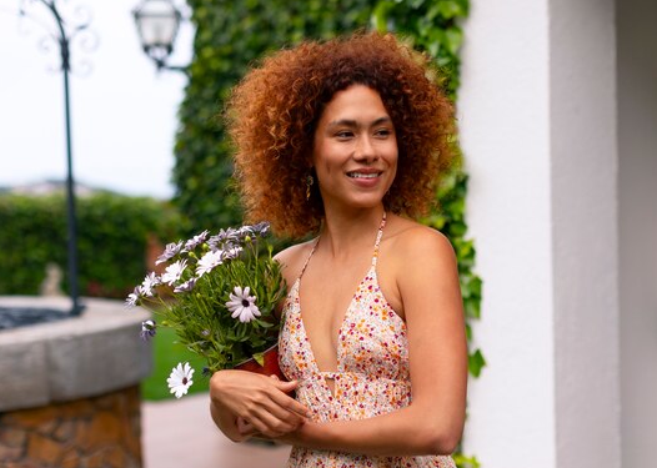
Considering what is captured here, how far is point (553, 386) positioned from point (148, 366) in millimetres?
2446

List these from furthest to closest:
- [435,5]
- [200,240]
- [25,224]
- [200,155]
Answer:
[25,224] → [200,155] → [435,5] → [200,240]

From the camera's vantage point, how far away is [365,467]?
1.64 m

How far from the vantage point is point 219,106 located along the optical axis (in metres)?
5.45

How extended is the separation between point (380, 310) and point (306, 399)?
0.83ft

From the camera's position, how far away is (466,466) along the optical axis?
3.04 metres

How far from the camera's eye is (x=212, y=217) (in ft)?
18.6

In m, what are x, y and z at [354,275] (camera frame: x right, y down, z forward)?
(0.05, 0.09, 1.69)

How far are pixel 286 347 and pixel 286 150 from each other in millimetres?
435

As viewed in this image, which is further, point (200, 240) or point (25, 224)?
point (25, 224)

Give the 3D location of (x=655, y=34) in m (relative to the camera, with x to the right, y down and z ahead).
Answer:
(1.31, -0.80, 3.23)

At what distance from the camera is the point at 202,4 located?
5698 millimetres

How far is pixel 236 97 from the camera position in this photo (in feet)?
6.68

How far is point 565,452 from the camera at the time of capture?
2.80 metres

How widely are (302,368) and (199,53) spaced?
4362mm

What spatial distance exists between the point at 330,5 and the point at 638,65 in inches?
78.3

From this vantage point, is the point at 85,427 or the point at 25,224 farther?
the point at 25,224

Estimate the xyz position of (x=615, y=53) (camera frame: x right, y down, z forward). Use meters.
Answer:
(1.06, -0.67, 2.99)

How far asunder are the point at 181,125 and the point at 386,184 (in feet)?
14.5

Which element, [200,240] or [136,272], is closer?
[200,240]

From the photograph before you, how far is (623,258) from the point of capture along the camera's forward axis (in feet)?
10.6

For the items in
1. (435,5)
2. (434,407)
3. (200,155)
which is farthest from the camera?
(200,155)

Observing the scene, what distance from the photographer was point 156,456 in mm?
5937
